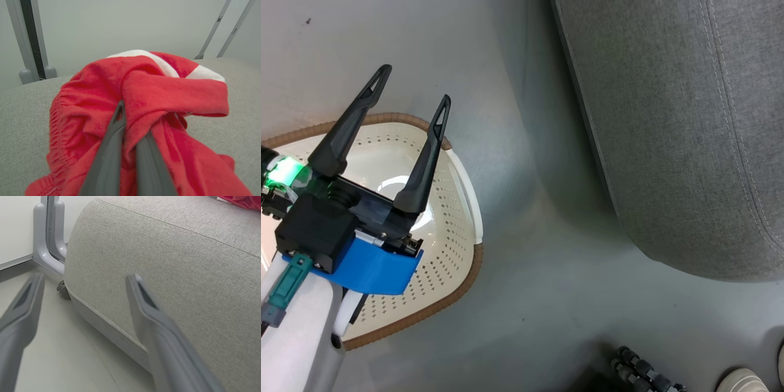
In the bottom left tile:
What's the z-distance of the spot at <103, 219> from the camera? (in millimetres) I'd say 370 millimetres.
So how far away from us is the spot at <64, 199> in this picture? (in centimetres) 64.0 centimetres.
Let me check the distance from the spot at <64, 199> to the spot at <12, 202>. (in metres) About 0.196 metres apart.
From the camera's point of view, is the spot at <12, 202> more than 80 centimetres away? no
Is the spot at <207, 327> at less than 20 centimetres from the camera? no
